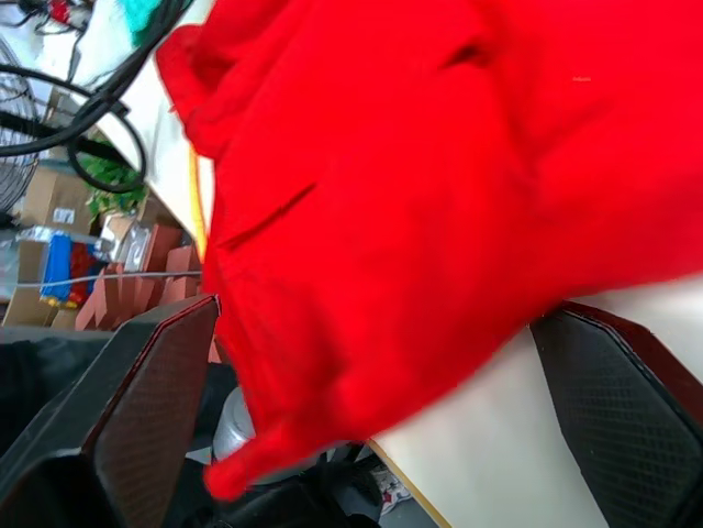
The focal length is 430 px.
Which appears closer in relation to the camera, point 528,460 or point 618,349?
point 618,349

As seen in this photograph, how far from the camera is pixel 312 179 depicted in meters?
0.13

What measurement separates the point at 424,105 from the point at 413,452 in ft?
0.30

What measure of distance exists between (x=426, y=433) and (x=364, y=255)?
0.05 metres

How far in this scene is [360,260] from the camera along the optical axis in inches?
4.21

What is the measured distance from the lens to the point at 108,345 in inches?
2.82

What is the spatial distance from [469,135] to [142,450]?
0.285ft

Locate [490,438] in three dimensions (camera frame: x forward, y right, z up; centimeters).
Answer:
(10.5, 3.4, -4.4)

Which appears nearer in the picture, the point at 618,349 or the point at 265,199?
the point at 618,349

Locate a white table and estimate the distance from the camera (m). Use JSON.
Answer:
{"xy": [494, 430], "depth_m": 0.105}

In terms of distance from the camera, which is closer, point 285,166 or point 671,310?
point 671,310

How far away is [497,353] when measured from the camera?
0.345ft

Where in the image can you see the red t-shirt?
[441,187]

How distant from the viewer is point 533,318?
9.3 centimetres

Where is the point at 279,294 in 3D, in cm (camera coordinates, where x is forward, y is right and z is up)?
(13.1, -2.2, -1.0)

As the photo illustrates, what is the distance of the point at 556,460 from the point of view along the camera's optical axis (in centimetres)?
9.5

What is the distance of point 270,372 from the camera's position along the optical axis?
0.13 metres

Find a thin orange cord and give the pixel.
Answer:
[198, 208]

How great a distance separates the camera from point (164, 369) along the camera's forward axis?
0.240ft
